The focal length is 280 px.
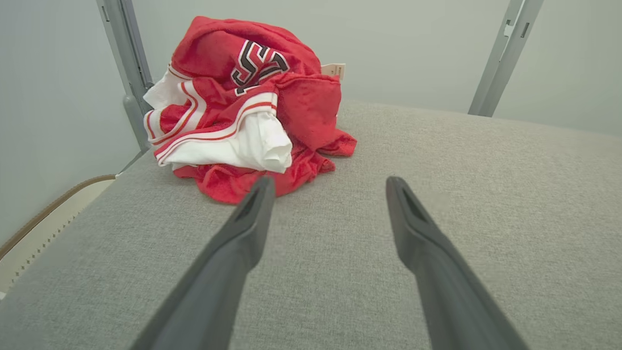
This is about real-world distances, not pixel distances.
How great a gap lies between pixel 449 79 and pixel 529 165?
476mm

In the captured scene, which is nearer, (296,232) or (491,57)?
(296,232)

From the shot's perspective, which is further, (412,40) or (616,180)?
(412,40)

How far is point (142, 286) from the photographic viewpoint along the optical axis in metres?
0.22

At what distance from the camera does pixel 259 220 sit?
0.09 m

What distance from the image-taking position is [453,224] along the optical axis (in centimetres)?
26.4

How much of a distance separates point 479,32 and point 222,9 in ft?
2.16

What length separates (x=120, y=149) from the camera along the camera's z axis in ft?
2.45

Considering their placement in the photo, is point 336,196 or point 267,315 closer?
point 267,315

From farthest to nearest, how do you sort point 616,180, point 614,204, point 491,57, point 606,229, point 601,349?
point 491,57
point 616,180
point 614,204
point 606,229
point 601,349

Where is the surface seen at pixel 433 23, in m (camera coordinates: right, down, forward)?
(0.304, -0.377, 0.662)

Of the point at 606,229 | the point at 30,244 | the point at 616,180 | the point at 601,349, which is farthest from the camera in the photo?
the point at 30,244

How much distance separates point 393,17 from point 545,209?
581mm

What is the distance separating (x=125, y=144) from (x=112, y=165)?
0.237 ft

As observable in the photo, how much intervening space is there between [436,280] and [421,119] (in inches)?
16.81

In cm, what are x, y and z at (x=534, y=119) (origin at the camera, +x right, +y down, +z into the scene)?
(64.6, -16.2, 75.8)

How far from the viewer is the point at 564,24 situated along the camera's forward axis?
24.10 inches

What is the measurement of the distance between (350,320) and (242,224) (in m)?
0.16

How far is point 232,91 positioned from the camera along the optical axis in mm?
280

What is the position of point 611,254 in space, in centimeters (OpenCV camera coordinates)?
(28.4, 7.6, 23.9)

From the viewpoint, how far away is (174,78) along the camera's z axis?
306 millimetres

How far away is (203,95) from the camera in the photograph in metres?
0.30

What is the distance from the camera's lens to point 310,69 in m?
0.30
